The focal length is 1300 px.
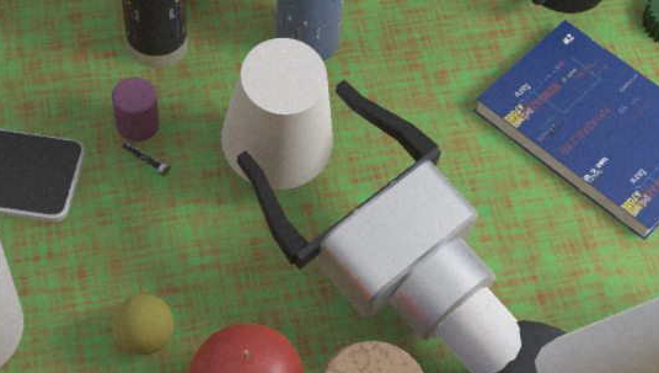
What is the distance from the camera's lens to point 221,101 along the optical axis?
1.056 m

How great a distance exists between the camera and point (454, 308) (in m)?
0.869

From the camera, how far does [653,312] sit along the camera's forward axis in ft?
2.678

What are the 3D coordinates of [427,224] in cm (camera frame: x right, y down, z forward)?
(6.7, 2.6, 89.0)

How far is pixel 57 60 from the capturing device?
1.069 meters

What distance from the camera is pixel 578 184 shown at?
102.4 centimetres

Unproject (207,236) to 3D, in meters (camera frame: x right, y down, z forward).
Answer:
(-0.092, 0.038, 0.986)

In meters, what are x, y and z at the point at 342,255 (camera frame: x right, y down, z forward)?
(0.009, 0.047, 0.880)

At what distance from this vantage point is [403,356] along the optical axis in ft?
2.646

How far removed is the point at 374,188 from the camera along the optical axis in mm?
1017

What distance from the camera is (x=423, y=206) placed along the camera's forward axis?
89.5cm

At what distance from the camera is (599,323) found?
0.846m
